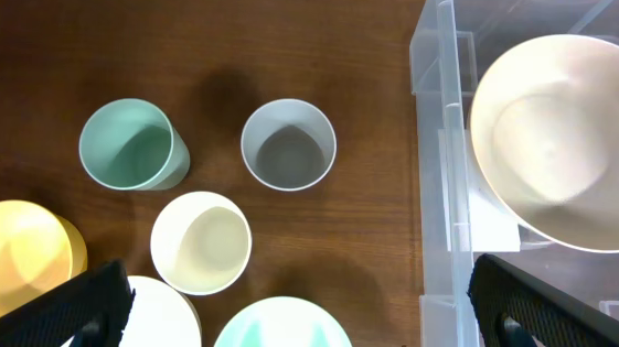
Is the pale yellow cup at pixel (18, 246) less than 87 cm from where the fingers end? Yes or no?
yes
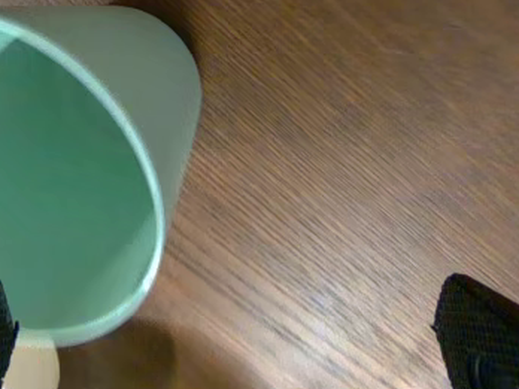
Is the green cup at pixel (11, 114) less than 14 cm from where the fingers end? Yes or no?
yes
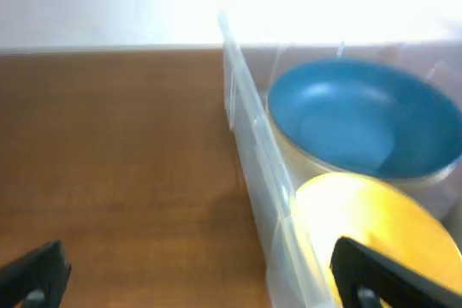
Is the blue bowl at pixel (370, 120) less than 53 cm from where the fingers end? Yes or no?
yes
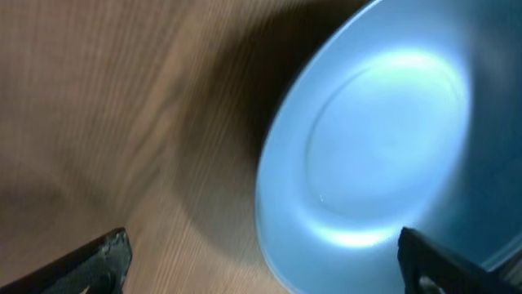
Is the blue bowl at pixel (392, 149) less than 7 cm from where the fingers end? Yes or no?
no
